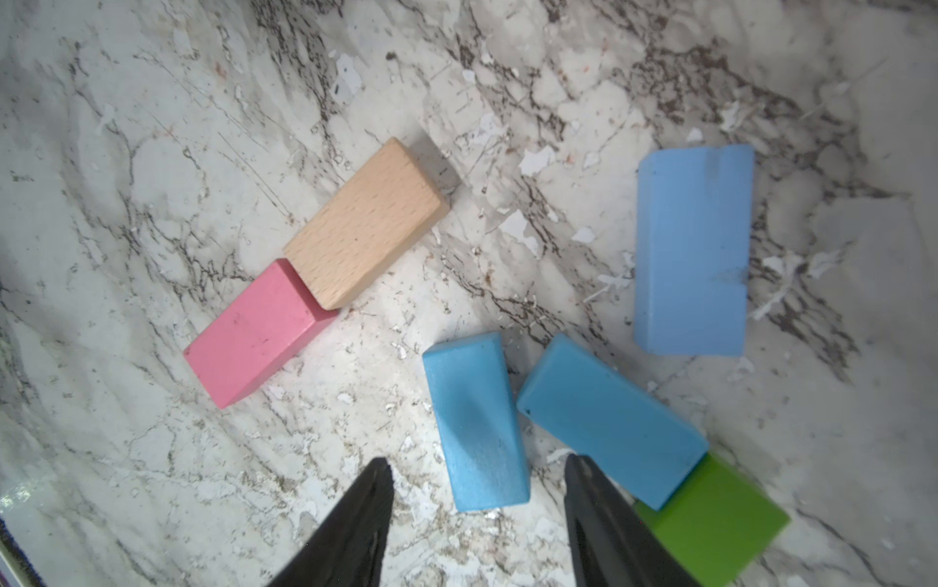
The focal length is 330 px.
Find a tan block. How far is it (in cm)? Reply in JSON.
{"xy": [389, 204], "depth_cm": 11.8}
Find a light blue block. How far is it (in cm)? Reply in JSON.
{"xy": [467, 372], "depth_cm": 11.9}
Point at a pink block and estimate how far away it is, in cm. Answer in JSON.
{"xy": [271, 321], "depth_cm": 13.0}
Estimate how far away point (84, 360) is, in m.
0.168
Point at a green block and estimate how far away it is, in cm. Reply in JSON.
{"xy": [718, 522], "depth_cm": 10.8}
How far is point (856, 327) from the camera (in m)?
0.110
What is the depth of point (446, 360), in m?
0.120
